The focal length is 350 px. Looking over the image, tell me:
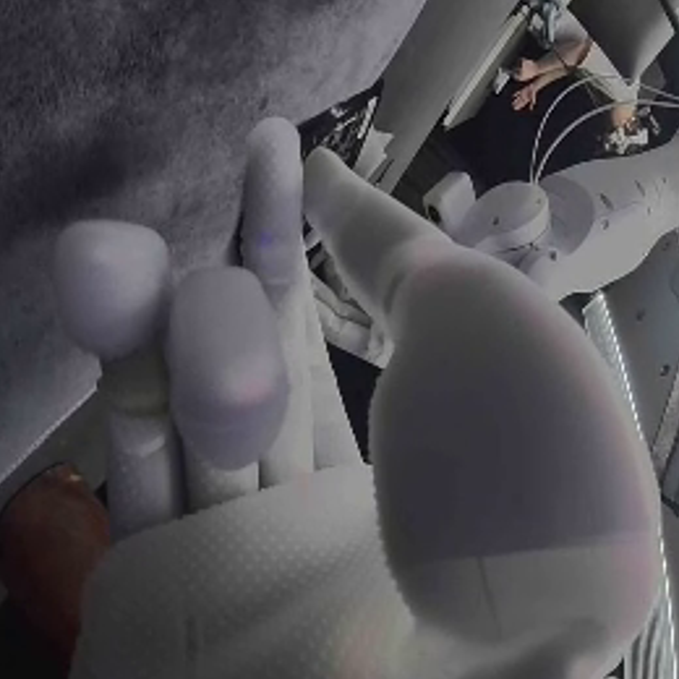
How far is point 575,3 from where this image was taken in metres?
0.882

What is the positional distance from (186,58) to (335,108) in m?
0.145

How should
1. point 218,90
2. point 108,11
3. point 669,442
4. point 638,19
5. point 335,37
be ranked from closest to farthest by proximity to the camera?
point 108,11 → point 218,90 → point 335,37 → point 669,442 → point 638,19

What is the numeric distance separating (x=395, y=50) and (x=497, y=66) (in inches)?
63.82

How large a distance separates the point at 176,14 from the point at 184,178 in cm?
6.8

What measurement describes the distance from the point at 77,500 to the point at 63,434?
0.035m

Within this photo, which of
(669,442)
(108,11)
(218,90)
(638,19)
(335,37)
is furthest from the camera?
(638,19)

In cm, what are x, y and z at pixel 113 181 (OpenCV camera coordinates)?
(-8.3, -4.4, 10.9)

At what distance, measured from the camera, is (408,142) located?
0.534 metres

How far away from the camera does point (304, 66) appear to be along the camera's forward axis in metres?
0.162

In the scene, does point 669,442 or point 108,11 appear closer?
point 108,11

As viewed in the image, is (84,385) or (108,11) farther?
(84,385)

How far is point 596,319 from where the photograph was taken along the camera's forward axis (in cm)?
239.0

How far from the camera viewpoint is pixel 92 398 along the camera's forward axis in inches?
7.43

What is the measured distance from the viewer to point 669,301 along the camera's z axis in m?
1.782

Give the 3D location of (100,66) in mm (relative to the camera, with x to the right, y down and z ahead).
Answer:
(-70, -60, 75)

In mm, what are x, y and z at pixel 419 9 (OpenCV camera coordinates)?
(56, -197, 211)

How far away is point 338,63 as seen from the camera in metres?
0.186

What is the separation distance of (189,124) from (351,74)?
0.427 ft

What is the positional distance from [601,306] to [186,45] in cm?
319.0

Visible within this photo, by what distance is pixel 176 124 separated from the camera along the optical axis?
11.8 cm

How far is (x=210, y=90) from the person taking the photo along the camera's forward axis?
0.121 metres
